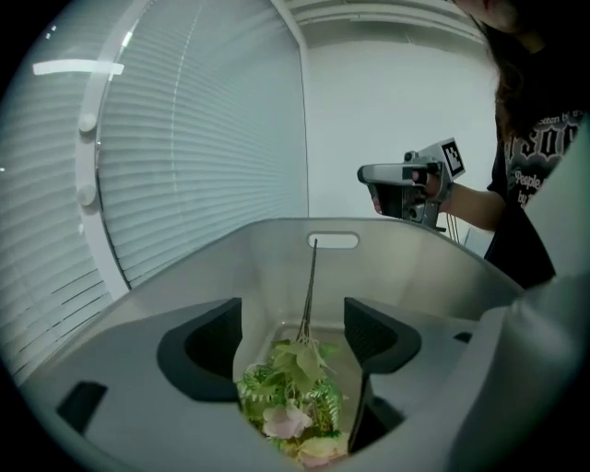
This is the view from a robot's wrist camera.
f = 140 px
Q1. Can you tell if pixel (204, 129) is more than 10cm away from the camera?
A) Yes
B) No
A1. A) Yes

Q2. What's the range from the camera to pixel (229, 123)?
A) 32cm
B) 18cm
C) 10cm
A2. A) 32cm

Q3. What's nearer the camera in this picture, pixel (346, 214) or pixel (422, 196)?
A) pixel (346, 214)
B) pixel (422, 196)
A3. B) pixel (422, 196)

Q4. What depth does the camera see pixel (244, 196) at?
A) 71cm
B) 191cm
C) 117cm
D) 43cm
A4. D) 43cm

Q5. With pixel (241, 171) as zero, what's the depth of pixel (255, 175)?
A) 15cm
B) 7cm
C) 3cm
D) 32cm
A5. B) 7cm

